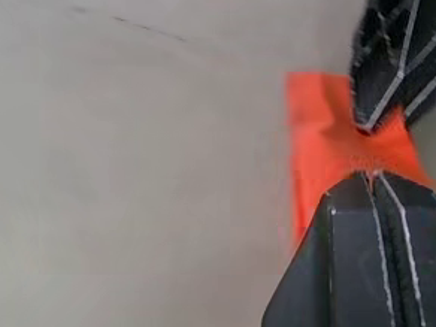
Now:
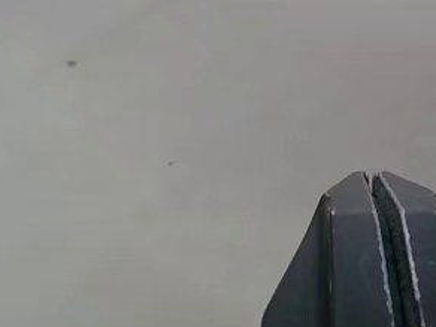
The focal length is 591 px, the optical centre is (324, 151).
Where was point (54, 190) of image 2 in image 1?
out of view
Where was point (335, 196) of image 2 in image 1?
on the gripper
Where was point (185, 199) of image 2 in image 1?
out of view
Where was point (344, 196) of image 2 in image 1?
on the gripper
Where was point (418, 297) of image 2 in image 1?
on the gripper
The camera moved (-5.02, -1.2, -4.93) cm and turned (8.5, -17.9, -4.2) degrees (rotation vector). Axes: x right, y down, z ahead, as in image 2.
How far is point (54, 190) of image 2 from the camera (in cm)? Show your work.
In image 1: out of view, so can't triangulate
Estimated depth ~ 19.2 cm
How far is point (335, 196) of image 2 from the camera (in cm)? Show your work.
In image 1: it moves with the camera, so can't triangulate
Estimated depth ~ 8.4 cm
